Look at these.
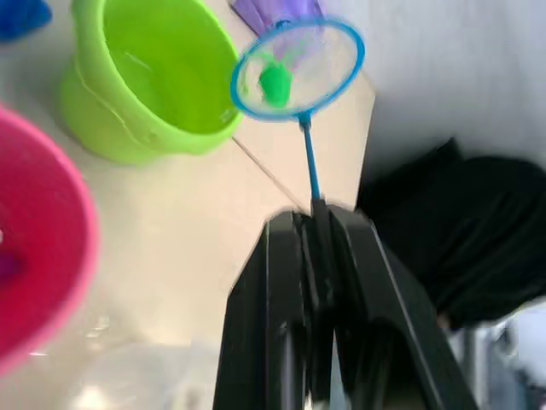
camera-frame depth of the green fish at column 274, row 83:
183 millimeters
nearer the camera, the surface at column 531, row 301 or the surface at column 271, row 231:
The surface at column 271, row 231
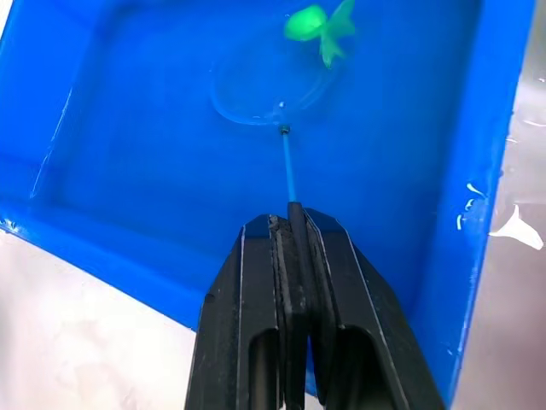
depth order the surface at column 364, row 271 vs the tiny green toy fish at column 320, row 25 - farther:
The tiny green toy fish at column 320, row 25
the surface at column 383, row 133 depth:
132 millimeters
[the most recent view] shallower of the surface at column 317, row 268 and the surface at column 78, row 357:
The surface at column 317, row 268
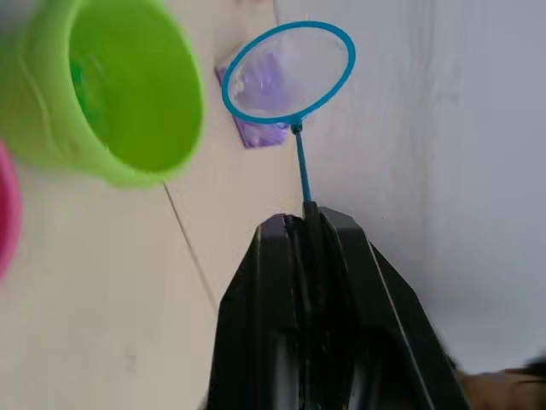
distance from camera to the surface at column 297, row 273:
70 millimeters
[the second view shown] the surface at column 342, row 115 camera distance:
142 millimeters
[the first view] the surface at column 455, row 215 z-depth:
824 millimeters
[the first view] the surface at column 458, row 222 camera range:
818 millimeters
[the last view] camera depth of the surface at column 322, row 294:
68 millimeters
